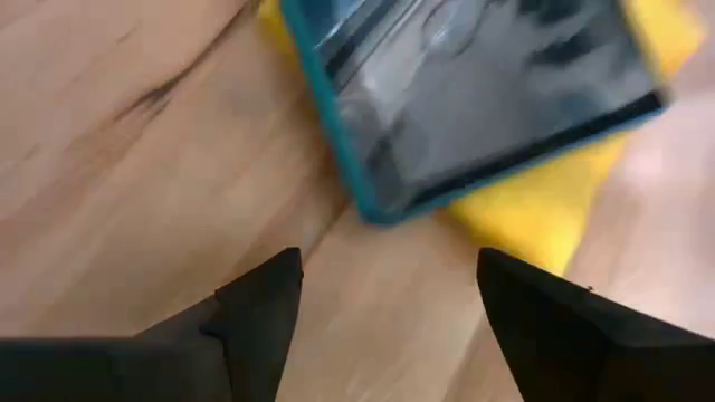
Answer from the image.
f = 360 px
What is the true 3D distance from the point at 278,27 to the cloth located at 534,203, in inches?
Somewhere around 4.6 inches.

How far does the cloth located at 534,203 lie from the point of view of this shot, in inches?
Approximately 5.7 inches.

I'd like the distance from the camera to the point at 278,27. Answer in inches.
The depth is 4.9 inches.

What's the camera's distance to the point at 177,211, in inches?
4.1 inches from the camera.

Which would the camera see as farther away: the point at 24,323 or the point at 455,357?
The point at 455,357, by depth.

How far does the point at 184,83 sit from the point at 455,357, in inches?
Somewhere around 5.2 inches.

